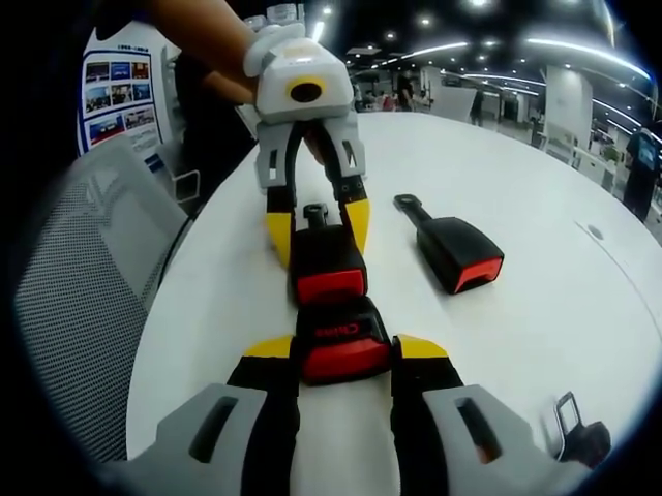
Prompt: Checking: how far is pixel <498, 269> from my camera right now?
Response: 14cm

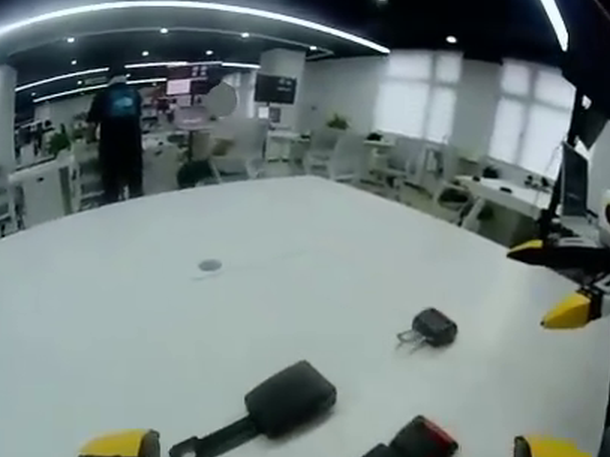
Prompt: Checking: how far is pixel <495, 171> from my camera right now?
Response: 376cm

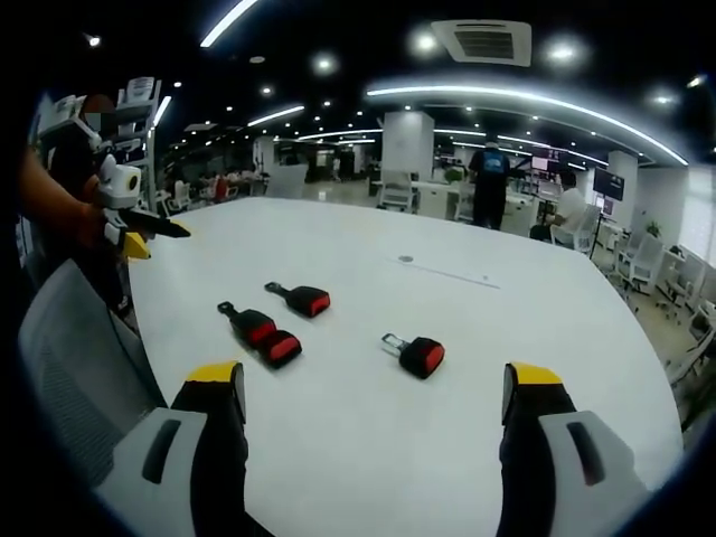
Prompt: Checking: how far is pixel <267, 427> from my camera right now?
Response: 20cm

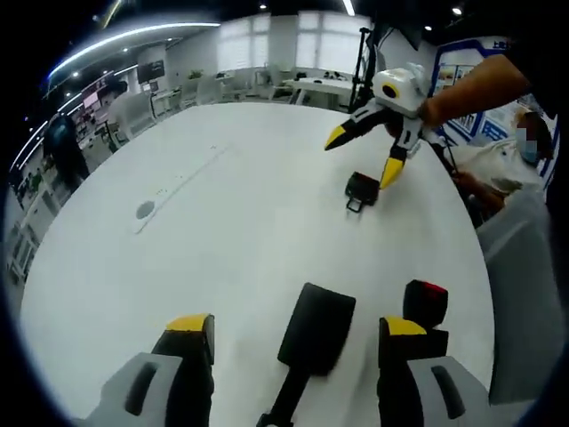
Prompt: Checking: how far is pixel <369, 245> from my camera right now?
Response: 23cm

